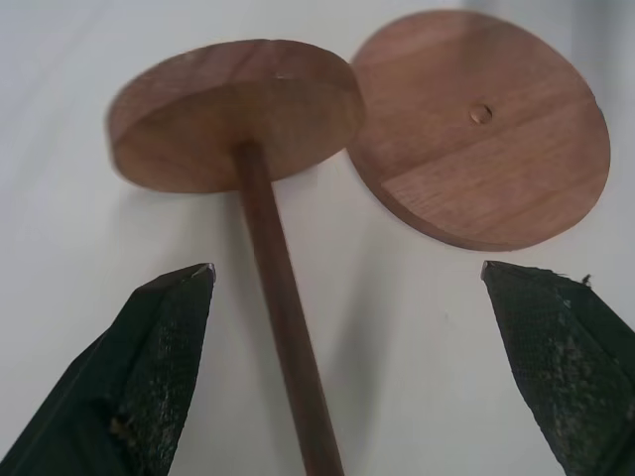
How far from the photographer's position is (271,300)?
13.0 centimetres

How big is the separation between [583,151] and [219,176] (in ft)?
0.59

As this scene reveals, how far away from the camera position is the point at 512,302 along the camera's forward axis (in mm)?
89

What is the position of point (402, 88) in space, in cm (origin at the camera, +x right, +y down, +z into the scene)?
(4.3, -7.5, 19.4)

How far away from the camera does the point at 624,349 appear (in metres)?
0.06

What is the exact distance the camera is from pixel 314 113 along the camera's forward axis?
129mm

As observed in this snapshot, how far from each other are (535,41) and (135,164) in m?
0.22

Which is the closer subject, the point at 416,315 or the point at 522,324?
the point at 522,324

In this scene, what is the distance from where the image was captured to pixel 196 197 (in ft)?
0.58

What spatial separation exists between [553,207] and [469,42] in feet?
0.33

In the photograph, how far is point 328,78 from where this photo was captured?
4.50 inches

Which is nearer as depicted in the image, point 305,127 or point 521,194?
point 305,127

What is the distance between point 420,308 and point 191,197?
0.11 metres

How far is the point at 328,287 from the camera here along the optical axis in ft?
0.56

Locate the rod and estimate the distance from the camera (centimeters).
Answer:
(281, 317), 12.8 centimeters

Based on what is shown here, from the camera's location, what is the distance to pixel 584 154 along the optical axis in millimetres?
194

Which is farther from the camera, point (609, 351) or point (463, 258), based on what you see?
point (463, 258)

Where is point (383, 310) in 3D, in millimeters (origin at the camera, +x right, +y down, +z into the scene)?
(29, 31, 169)
